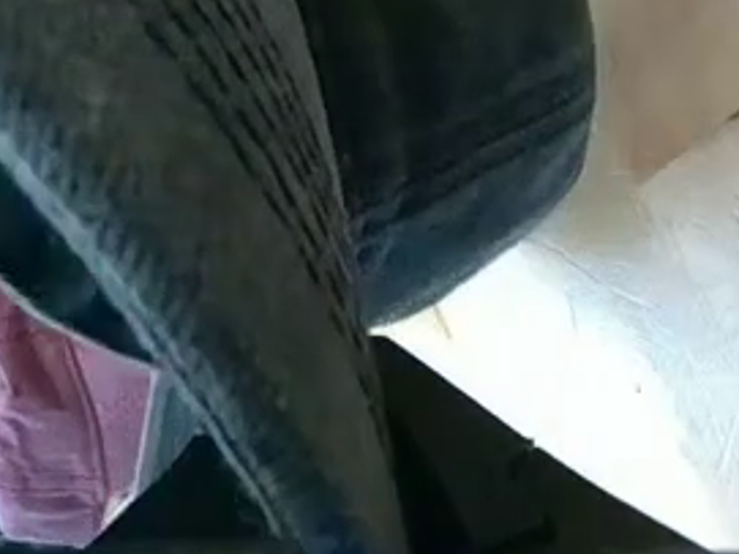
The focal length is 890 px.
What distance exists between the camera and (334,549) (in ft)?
0.218

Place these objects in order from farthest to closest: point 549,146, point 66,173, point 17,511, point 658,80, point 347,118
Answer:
point 17,511, point 658,80, point 549,146, point 347,118, point 66,173

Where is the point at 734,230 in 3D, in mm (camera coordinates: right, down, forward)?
(75, -10, 193)

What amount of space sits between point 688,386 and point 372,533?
0.162 meters

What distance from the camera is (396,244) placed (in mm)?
129

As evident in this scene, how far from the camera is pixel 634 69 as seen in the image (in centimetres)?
20.2

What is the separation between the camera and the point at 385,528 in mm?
70

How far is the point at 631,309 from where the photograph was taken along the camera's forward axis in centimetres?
22.0

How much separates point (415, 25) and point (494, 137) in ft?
0.073

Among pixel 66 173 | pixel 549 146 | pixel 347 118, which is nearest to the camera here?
pixel 66 173

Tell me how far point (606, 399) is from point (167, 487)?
7.22 inches

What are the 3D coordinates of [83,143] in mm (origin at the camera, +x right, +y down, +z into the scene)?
(-21, -10, 62)

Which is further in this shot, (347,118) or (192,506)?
(347,118)

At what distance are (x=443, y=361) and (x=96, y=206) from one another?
0.754 ft

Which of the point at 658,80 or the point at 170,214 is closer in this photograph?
the point at 170,214

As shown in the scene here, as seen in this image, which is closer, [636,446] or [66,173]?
[66,173]

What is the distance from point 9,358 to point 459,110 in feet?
1.037

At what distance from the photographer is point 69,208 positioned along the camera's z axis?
6.2cm

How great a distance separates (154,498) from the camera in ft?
0.213

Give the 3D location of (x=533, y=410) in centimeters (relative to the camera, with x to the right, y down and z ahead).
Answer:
(4.4, 3.7, 25.7)

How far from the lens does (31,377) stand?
386mm

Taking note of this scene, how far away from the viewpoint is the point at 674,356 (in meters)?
0.213

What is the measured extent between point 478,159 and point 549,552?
8.1cm
